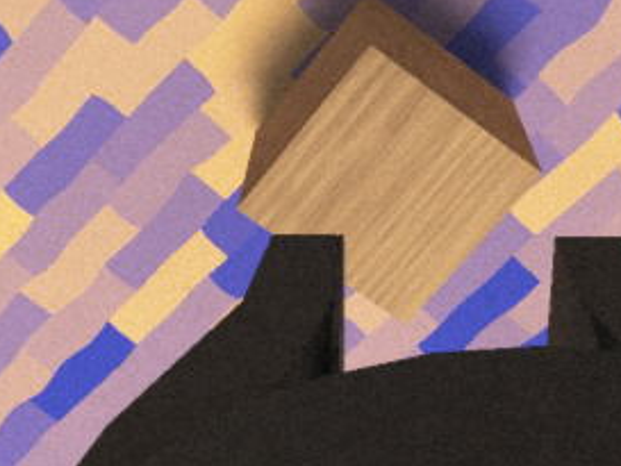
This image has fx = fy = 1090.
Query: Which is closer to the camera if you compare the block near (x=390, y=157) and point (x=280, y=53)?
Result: The block near (x=390, y=157)
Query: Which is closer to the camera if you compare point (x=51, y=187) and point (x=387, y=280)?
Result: Point (x=387, y=280)
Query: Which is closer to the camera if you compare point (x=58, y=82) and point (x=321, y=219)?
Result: Point (x=321, y=219)
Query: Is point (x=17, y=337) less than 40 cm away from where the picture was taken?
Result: Yes
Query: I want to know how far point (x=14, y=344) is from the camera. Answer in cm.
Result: 27.5 cm
